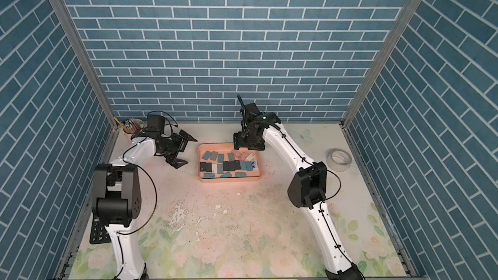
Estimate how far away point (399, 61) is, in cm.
91.2
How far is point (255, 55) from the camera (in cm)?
98.8
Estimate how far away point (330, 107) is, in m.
1.21
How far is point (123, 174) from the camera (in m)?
0.54
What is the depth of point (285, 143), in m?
0.72
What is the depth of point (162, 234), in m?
0.88
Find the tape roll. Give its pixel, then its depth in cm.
(338, 159), 110.0 cm
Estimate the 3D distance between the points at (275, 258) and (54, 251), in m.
0.76
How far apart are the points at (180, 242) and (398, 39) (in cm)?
110.0
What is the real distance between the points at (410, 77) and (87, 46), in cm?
120.9
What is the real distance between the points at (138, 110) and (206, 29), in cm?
54.2
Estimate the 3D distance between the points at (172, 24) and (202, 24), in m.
0.11
